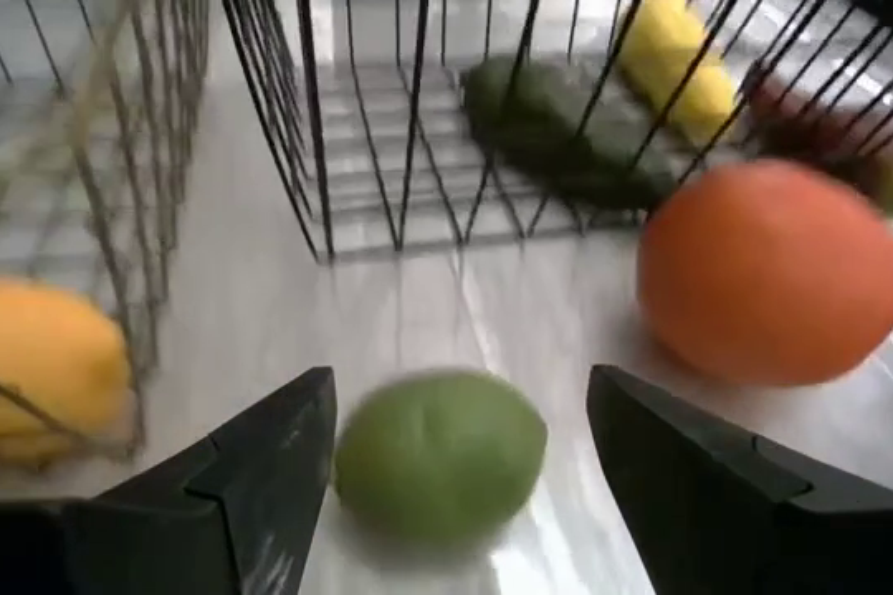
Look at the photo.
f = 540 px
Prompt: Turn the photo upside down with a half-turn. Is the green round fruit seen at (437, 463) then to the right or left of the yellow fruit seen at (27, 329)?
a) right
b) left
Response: b

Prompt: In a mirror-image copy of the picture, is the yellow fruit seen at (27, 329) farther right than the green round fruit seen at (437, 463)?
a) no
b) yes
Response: b

